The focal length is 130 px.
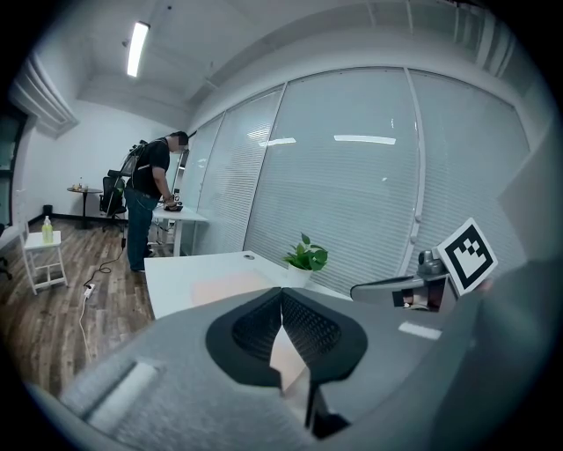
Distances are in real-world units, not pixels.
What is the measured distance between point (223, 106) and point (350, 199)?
2.461 meters

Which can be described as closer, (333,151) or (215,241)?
(333,151)

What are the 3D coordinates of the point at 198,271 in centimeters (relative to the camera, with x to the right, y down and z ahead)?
(-31.7, 18.2, 44.9)

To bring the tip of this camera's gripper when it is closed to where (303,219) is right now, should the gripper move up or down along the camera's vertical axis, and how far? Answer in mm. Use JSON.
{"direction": "up", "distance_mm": 84}

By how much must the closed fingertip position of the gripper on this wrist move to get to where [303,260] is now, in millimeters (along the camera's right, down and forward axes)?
(81, 85, 389)

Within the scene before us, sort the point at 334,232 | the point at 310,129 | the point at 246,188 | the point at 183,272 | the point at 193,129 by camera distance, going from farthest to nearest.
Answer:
the point at 193,129, the point at 246,188, the point at 310,129, the point at 334,232, the point at 183,272

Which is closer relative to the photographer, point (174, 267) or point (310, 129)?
point (174, 267)

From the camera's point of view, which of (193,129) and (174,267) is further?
(193,129)

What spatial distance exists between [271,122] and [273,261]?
3.976 feet

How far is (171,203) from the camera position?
1265 mm

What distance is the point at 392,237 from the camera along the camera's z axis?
1.841 ft

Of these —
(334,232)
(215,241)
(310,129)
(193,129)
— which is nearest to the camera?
(334,232)

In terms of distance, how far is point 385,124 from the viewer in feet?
1.888

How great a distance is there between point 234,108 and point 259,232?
184.4 centimetres

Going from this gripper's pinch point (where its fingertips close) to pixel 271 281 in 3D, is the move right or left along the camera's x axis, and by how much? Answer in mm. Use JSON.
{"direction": "left", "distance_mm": 48}

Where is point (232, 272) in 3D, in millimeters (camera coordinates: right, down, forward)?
(-205, 205, 529)

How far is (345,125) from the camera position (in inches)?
28.02

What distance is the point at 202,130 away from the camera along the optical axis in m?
2.039

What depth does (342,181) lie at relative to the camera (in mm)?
718

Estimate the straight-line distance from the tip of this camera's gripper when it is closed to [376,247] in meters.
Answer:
0.698

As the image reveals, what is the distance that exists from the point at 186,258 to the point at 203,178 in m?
1.571

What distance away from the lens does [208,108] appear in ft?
6.658

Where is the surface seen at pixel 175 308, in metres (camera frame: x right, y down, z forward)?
(-0.266, 0.213, 0.250)

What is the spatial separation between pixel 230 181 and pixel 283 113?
84.3 centimetres

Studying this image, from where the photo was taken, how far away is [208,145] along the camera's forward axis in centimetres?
173.8

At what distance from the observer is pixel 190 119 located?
266.0 centimetres

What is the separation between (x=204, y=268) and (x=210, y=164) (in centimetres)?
163.5
